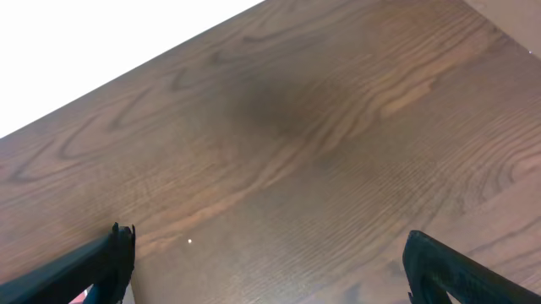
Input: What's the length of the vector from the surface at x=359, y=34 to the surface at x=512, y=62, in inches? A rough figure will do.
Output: 10
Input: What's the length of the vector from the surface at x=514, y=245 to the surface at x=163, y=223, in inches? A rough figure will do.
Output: 20
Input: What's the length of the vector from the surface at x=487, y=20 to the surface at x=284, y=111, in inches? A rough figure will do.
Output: 16
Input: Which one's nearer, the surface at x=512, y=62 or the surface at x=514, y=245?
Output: surface at x=514, y=245
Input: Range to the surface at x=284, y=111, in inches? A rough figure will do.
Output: 19
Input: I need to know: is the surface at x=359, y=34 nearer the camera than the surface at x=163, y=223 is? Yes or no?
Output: No
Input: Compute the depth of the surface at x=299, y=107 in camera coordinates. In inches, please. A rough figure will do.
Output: 19
